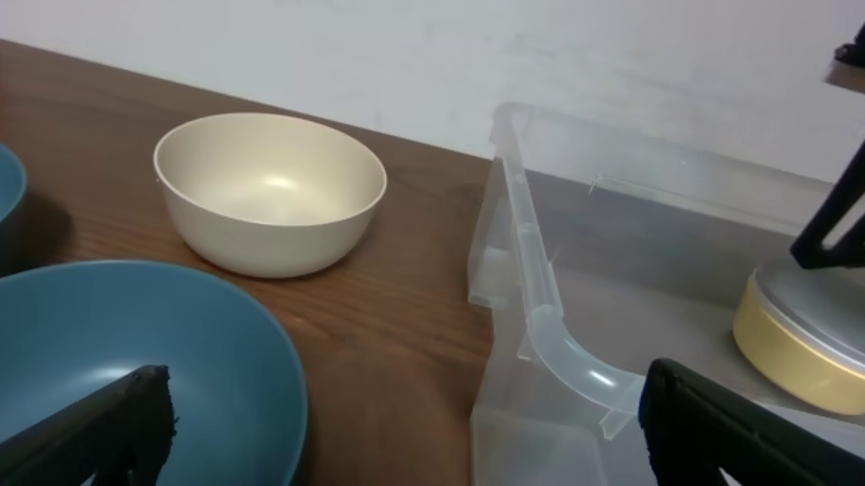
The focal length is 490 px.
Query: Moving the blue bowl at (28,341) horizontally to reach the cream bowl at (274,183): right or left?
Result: right
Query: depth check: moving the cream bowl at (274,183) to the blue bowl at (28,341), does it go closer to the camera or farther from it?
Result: closer
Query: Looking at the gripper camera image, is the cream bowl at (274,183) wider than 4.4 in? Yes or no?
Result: yes
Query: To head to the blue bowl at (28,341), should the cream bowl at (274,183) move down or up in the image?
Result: down
